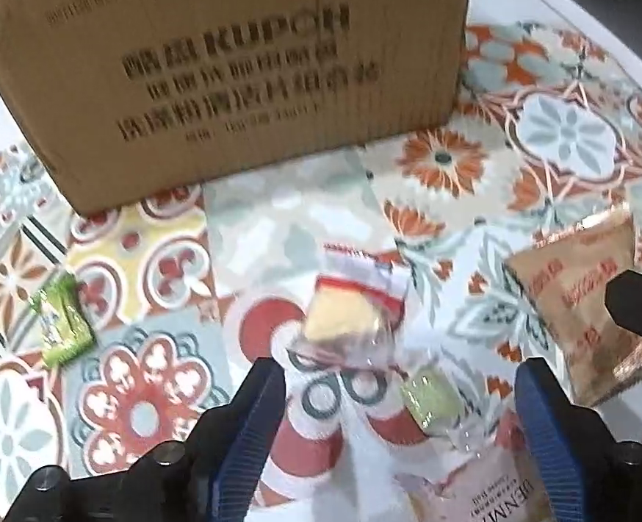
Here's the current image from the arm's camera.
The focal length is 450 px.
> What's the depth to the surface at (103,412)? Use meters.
approximately 0.187 meters
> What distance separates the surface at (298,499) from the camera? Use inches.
approximately 6.4 inches
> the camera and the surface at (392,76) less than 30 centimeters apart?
yes
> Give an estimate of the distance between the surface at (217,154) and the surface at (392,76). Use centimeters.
approximately 10.0 centimeters
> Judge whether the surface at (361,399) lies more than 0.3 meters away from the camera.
no
